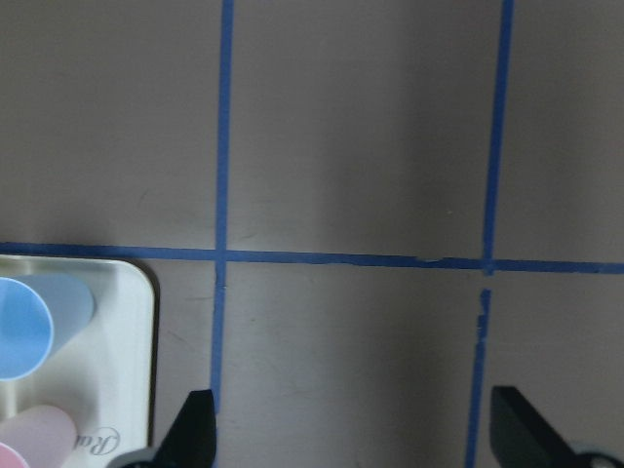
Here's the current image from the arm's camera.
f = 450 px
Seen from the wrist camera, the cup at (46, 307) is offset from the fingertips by 0.208 meters to the left.
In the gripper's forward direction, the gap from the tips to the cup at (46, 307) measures 0.165 meters.
